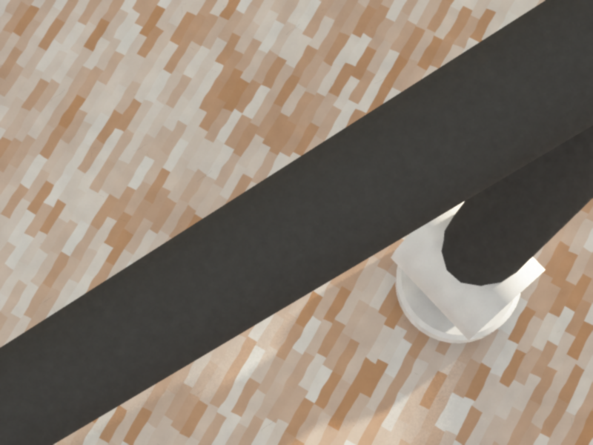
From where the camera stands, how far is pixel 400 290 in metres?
0.811

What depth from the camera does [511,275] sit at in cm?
70.0

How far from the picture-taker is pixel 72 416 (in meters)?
0.505

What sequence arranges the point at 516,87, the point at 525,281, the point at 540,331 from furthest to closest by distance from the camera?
the point at 540,331 → the point at 525,281 → the point at 516,87

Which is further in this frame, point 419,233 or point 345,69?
point 345,69

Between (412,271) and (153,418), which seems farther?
(153,418)

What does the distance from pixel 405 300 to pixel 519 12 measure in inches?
11.51

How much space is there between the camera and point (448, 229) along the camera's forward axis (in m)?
0.702

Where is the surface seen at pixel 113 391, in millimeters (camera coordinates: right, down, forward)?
(-93, 86, 498)

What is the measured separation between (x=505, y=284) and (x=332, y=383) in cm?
20.0

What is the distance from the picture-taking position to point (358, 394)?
82.8cm

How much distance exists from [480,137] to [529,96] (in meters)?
0.028

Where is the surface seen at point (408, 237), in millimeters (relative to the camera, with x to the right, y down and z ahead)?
(83, 11, 721)

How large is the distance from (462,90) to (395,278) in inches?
16.78

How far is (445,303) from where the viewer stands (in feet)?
2.372

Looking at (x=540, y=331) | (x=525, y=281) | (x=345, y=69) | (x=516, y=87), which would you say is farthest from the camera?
(x=345, y=69)

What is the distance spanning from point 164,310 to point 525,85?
0.200 metres

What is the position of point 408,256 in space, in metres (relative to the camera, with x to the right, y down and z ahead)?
(0.084, 0.026, 0.728)

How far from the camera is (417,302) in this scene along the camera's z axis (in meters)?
0.806

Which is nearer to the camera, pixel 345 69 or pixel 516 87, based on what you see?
pixel 516 87

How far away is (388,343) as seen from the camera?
83.6cm

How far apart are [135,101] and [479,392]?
1.321ft

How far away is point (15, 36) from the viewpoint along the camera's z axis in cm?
92.0
